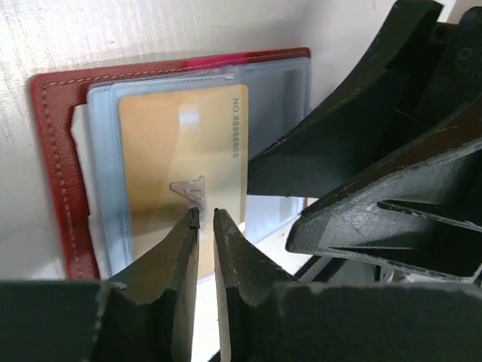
Please say distance from gripper finger tip until the gold credit card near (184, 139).
[A] 32 mm [B] 16 mm
Answer:
A
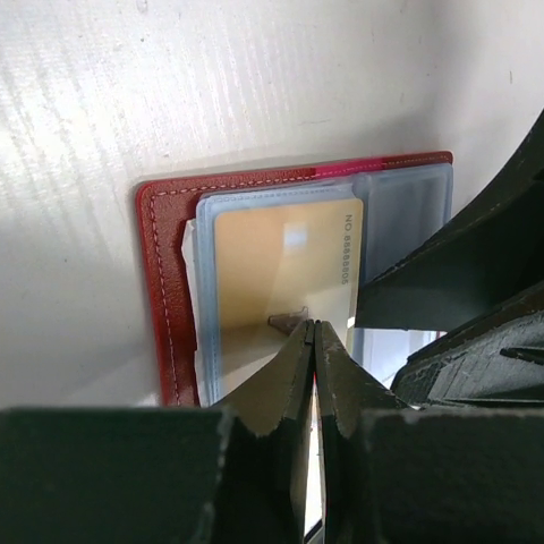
Please say distance from gripper finger tip until the gold credit card.
[A] 45 mm [B] 8 mm [C] 25 mm [D] 14 mm
Answer:
C
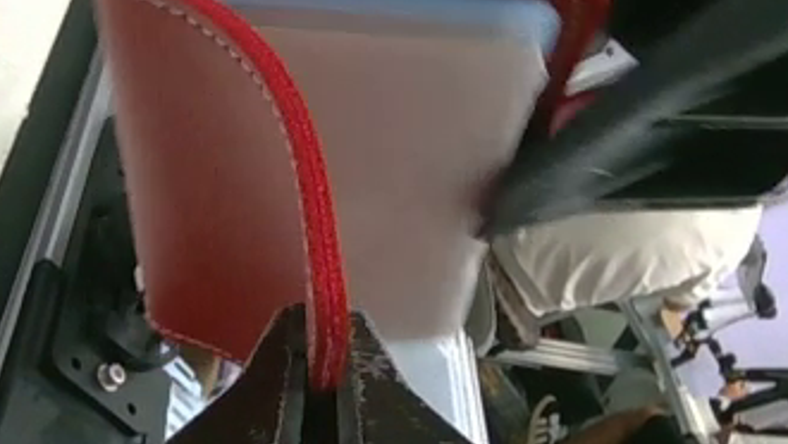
Please say distance from gripper finger tip until the wallet.
[A] 81 mm [B] 38 mm [C] 18 mm [D] 172 mm
Answer:
B
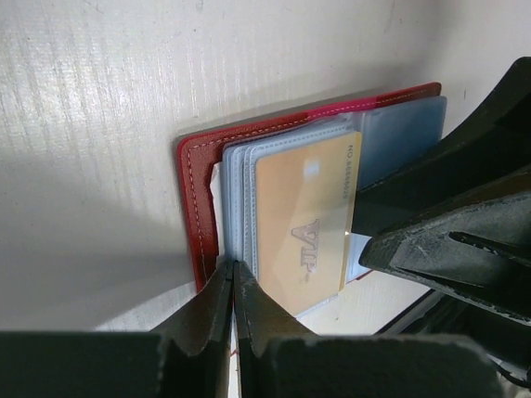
Please say distance from gripper finger tip until the tan credit card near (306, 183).
[A] 71 mm [B] 109 mm [C] 46 mm
Answer:
C
